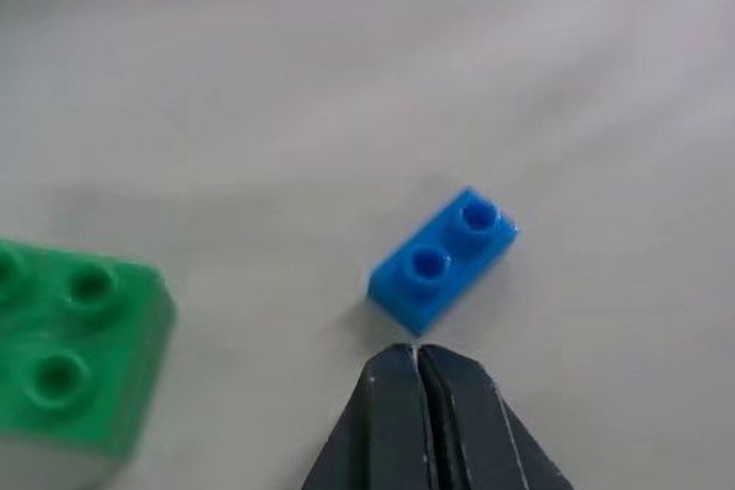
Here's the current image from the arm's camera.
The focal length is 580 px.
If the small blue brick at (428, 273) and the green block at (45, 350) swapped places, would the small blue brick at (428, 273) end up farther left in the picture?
yes
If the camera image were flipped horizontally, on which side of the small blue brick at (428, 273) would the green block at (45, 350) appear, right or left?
right
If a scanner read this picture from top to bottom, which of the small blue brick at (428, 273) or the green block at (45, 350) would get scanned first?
the small blue brick
